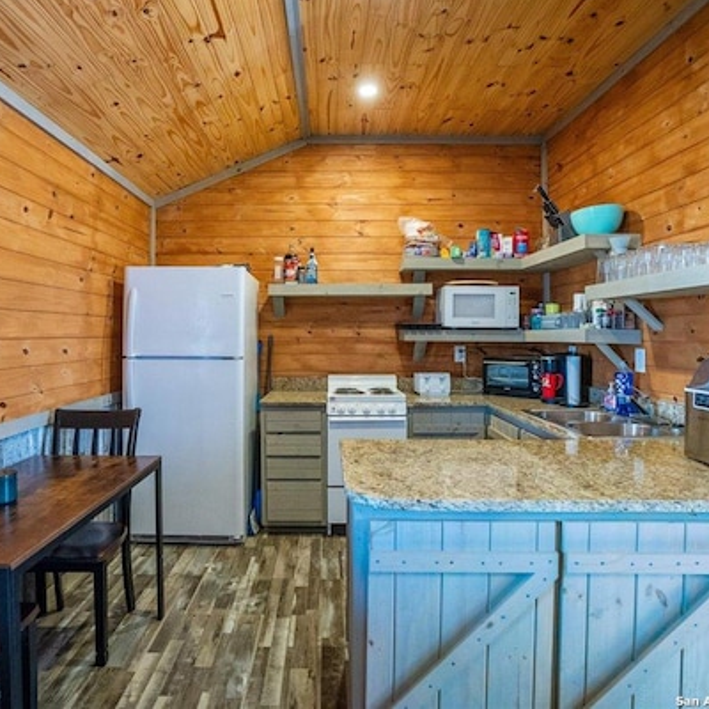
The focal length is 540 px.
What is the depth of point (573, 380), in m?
3.223
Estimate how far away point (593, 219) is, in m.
2.783
